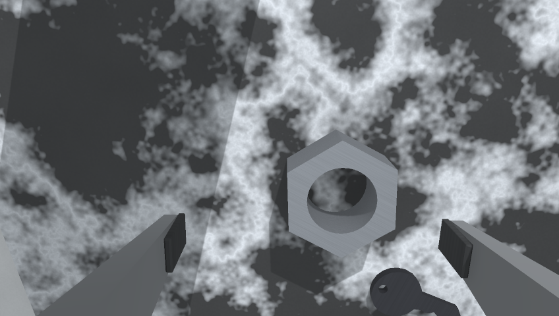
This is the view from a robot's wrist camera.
Please report the distance between the lens and the key located at column 405, row 295. Tell me briefly. -> 17.4 centimetres, roughly.
If I'm looking through this camera, how far away is the surface at column 42, row 225? Tell me briefly. -> Depth: 17.3 centimetres.
Compute the norm of the vector from the surface at column 138, row 222 to the surface at column 424, row 203. Tell me briefly. -> I get 11.8 centimetres.
